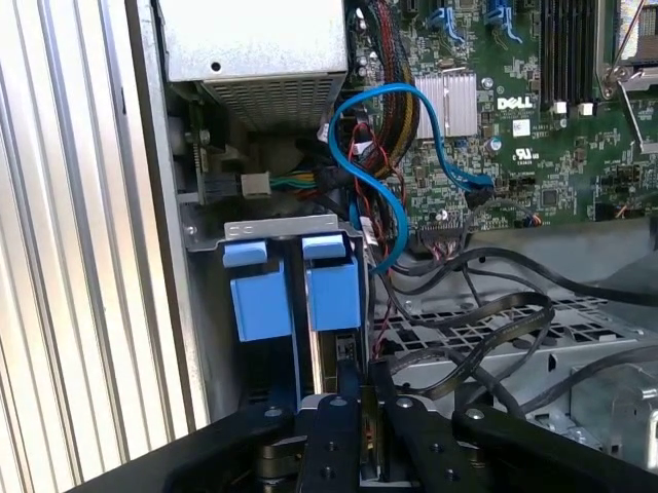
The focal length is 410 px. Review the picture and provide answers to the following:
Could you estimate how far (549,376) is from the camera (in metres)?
0.243

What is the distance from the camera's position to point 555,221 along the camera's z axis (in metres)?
0.313

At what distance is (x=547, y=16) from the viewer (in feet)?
0.927

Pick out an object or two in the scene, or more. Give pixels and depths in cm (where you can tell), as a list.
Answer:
- disk (333,292): 16.5 cm
- loose blue cable (409,88)

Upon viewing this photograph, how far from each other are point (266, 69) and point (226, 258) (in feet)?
0.227

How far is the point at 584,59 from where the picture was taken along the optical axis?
0.289m

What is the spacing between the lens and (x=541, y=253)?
0.327m

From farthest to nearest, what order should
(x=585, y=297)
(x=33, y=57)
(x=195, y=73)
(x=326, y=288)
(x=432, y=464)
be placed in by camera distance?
(x=585, y=297) > (x=33, y=57) > (x=326, y=288) > (x=195, y=73) > (x=432, y=464)

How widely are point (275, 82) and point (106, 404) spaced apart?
29.6cm

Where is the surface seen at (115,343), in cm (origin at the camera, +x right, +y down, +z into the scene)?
(-16.7, 7.2, 31.7)

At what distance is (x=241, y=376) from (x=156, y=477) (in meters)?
0.179

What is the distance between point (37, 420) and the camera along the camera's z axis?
31.3 centimetres

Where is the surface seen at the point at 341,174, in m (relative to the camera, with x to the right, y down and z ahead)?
(0.008, -0.045, 0.238)

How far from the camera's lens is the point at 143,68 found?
13.4cm

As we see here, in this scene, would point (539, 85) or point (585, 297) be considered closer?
point (539, 85)

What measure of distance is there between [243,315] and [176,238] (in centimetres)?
4.1

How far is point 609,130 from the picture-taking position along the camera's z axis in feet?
0.995

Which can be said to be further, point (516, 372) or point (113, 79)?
point (113, 79)
